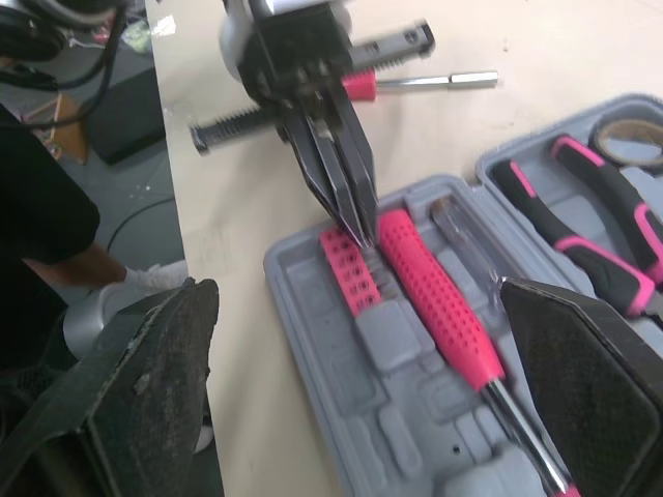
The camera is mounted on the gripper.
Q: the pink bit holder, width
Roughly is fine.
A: 16 millimeters
